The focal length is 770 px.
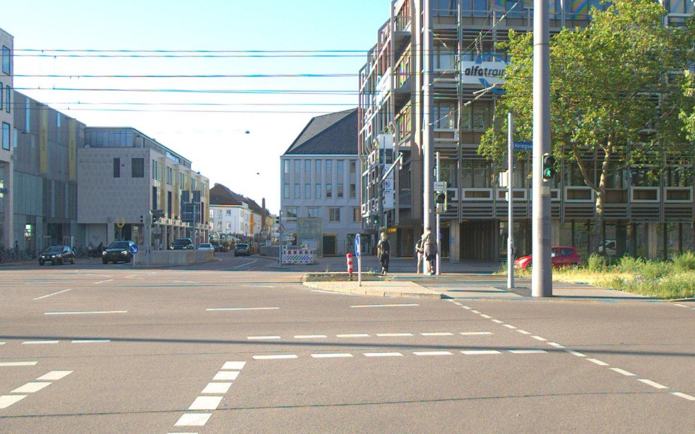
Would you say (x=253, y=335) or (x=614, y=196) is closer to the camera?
(x=253, y=335)

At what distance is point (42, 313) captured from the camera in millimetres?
14609

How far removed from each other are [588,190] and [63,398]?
53.9 metres

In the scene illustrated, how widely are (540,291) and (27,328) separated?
11.5m

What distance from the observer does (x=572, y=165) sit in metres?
57.0

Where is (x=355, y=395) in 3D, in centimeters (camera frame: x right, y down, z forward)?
(8, 166, 752)

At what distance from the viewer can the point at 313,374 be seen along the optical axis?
852cm

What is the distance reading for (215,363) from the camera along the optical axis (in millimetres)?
9094

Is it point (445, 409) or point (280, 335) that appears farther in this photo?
point (280, 335)

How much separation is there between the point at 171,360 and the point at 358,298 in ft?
28.3

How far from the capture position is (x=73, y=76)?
25.8 meters

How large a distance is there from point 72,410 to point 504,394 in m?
4.03

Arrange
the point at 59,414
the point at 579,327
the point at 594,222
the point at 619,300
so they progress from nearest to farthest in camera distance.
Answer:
the point at 59,414, the point at 579,327, the point at 619,300, the point at 594,222

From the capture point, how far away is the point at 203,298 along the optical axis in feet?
56.9

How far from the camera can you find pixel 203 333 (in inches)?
463

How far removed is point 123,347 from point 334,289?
31.2 ft

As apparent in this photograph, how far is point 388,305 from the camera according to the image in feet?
52.4

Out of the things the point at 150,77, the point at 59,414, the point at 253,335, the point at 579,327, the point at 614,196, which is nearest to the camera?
the point at 59,414

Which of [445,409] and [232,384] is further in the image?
[232,384]

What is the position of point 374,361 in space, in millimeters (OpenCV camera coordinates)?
(333, 1687, 9425)

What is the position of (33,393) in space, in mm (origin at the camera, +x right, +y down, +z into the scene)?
(-3009, 1618, 7405)

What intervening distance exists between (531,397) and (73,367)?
512 cm

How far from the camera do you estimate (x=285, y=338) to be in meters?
11.4
